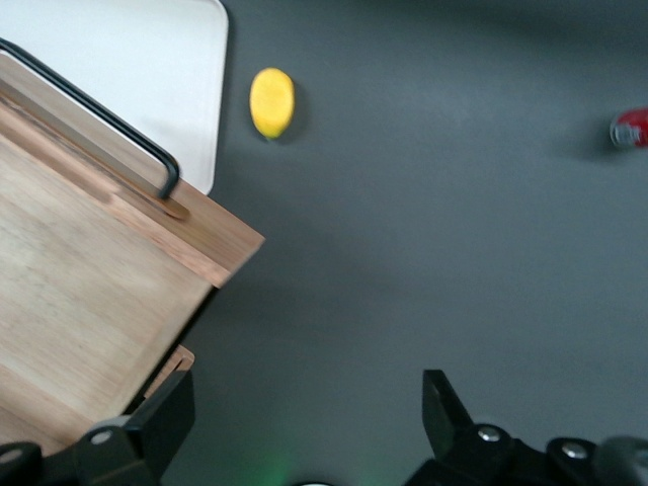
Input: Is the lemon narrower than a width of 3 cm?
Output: No.
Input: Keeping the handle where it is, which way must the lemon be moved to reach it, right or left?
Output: Left.
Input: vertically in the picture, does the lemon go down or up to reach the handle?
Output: Down.
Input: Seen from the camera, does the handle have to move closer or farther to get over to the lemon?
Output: Farther.
